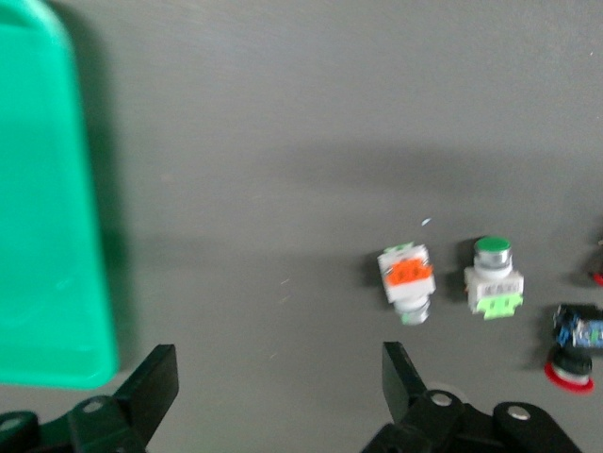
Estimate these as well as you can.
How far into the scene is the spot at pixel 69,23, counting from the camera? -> 25cm
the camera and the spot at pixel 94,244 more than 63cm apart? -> no
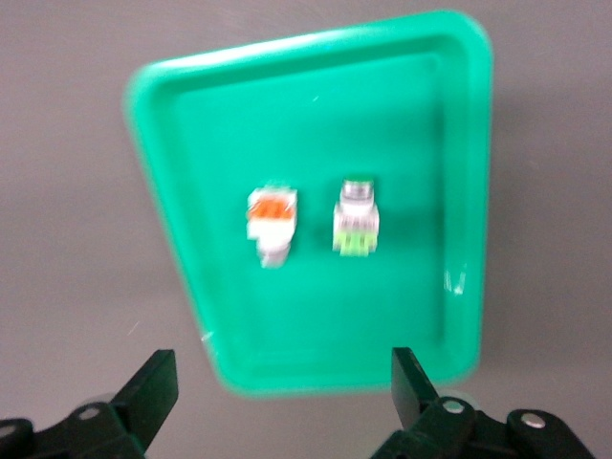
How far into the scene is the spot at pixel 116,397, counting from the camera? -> 12cm
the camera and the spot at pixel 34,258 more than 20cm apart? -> yes
